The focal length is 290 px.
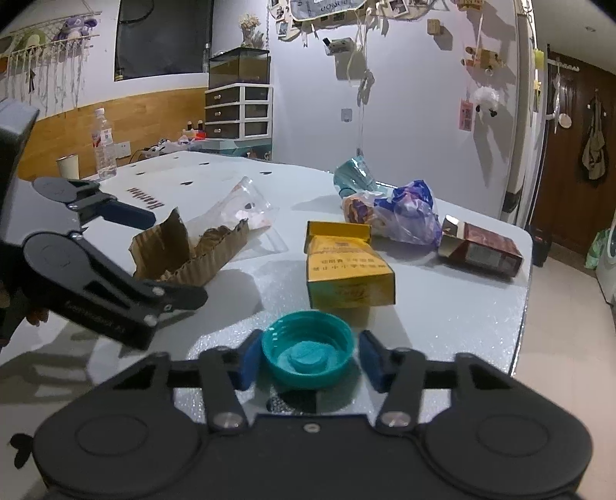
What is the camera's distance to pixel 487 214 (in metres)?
0.85

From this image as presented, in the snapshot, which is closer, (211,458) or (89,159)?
(211,458)

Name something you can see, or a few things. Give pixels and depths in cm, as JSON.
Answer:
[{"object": "yellow box", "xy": [348, 273], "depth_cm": 18.0}, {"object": "teal wrapper", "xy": [354, 175], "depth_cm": 38.1}, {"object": "teal plastic cap", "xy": [308, 354], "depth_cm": 14.2}, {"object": "purple snack bag", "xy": [400, 215], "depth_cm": 26.9}, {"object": "red-brown box", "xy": [481, 249], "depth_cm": 24.5}, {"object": "white table", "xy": [442, 307], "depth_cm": 20.8}]

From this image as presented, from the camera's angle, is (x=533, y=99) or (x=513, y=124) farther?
(x=533, y=99)

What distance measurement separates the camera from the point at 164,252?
222mm

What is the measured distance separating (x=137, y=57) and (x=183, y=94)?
425 millimetres

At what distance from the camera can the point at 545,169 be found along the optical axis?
1.97 meters

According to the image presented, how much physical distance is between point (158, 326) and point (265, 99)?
1.44 metres

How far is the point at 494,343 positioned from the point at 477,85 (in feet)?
3.00

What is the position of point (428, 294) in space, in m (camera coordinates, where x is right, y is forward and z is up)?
(0.094, 0.222, -0.023)

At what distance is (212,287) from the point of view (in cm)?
22.7

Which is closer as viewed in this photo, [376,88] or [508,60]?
[508,60]

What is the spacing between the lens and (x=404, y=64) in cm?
81.7

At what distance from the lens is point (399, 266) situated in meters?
0.26

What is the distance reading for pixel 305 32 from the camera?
1.00 metres

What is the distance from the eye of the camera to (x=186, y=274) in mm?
192

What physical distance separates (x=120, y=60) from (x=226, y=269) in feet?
5.86

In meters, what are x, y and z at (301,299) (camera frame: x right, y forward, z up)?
(-0.010, 0.218, -0.025)
